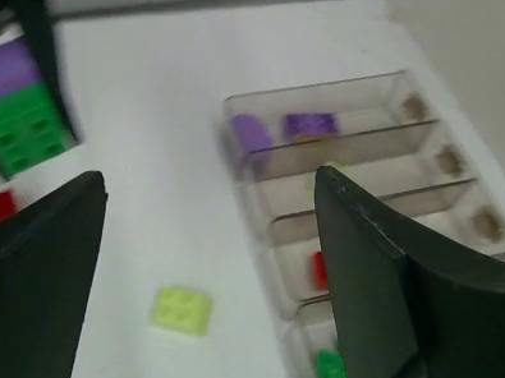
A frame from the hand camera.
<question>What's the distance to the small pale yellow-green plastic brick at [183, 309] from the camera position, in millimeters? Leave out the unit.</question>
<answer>446</answer>
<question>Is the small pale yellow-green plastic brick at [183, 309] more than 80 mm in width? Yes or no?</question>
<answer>no</answer>
